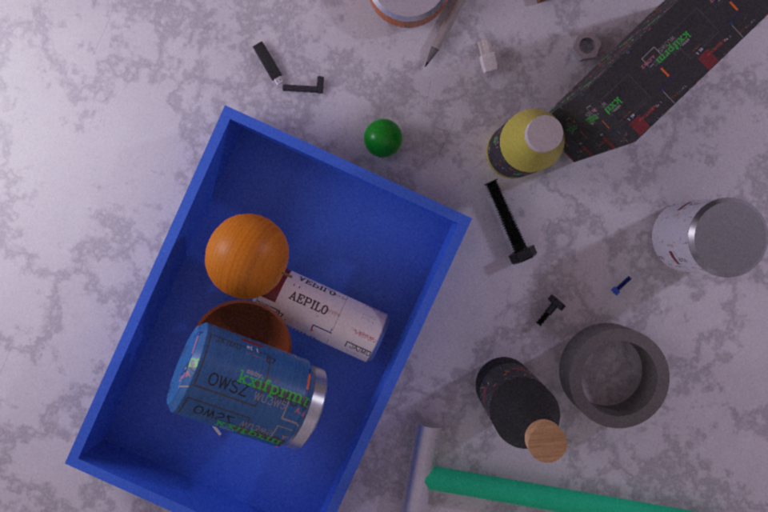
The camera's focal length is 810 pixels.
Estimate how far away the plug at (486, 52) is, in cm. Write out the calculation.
Physical size ≈ 3.4 cm
Opposite edges: (483, 39), (491, 71)
Size in pixels = sqrt((491 - 483)^2 + (71 - 39)^2) = 33 px
Distance from the camera = focal length * physical size / size in pixels = 810 * 3.4 / 33 = 83.5 cm
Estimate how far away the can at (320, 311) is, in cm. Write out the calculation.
Physical size ≈ 5.2 cm
Opposite edges: (309, 336), (331, 289)
Size in pixels = sqrt((331 - 309)^2 + (336 - 289)^2) = 52 px
Distance from the camera = focal length * physical size / size in pixels = 810 * 5.2 / 52 = 81.0 cm
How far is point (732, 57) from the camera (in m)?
0.844
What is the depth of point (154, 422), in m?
0.855
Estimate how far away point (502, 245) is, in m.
0.851
